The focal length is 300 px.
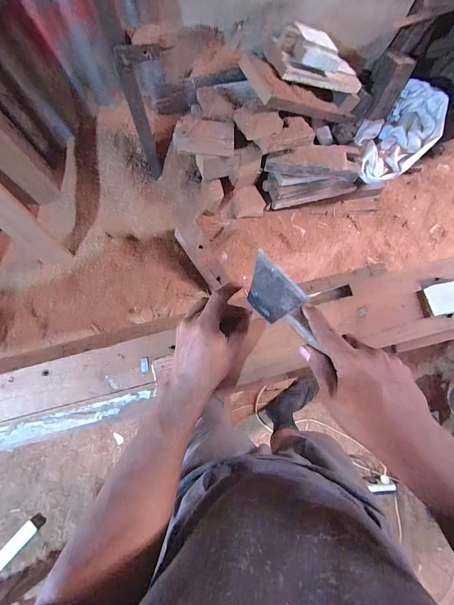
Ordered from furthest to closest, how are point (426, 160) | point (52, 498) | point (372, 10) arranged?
1. point (426, 160)
2. point (52, 498)
3. point (372, 10)

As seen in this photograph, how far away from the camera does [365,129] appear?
1.172 m

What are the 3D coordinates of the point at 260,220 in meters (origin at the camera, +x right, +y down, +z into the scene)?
(0.139, -0.340, 1.238)

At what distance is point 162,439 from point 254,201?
3.198 feet

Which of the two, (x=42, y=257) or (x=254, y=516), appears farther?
(x=42, y=257)

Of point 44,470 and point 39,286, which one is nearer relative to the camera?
point 39,286

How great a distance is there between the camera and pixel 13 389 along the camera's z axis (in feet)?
1.445

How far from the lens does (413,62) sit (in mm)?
1058

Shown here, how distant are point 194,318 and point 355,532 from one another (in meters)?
0.291

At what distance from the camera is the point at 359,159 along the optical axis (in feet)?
3.768

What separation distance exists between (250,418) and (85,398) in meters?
0.979

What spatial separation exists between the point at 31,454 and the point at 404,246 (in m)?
1.937

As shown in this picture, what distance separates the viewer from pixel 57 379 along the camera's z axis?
44.2 cm

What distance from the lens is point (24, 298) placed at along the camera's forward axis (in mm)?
1066

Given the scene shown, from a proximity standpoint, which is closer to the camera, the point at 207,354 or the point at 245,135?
the point at 207,354

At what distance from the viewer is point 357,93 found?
1.068 meters

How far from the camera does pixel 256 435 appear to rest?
1.282 metres

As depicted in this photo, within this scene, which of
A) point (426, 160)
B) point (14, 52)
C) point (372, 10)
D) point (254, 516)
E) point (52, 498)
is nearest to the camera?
point (254, 516)

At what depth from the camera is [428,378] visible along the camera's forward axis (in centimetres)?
132.7

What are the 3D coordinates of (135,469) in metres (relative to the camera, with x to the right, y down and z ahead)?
(-0.103, 0.188, 0.333)

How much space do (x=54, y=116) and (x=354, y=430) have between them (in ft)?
3.709

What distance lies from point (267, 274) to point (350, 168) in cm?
100.5

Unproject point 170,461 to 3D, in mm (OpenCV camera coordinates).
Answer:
(-65, 185, 346)
